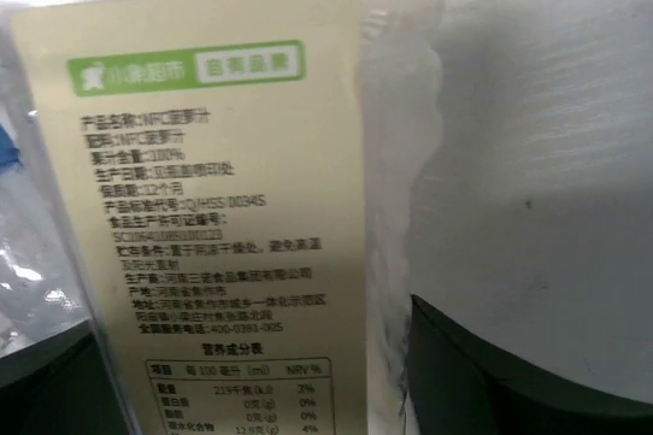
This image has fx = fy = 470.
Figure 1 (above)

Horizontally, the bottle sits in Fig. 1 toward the left.
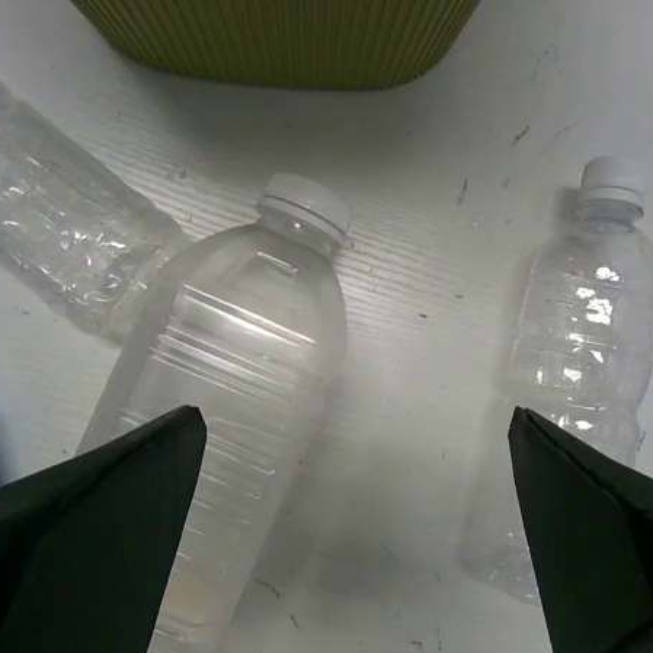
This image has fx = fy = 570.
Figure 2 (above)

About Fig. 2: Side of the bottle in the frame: left.
